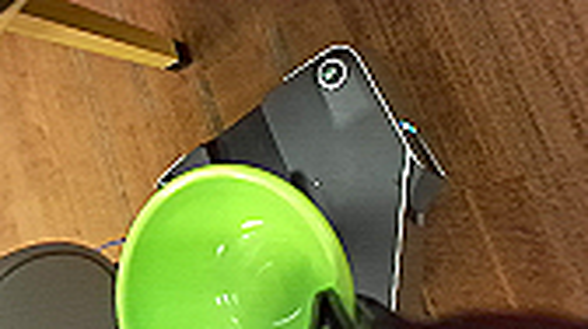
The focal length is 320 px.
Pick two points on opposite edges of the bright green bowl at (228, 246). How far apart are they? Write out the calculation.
Actual size ≈ 10.3 cm
Edge pixels: (127, 246), (337, 246)
Apparent size = 337 − 127 = 210 px
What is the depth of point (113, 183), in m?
1.408
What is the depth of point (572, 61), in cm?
65.3
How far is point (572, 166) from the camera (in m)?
0.671
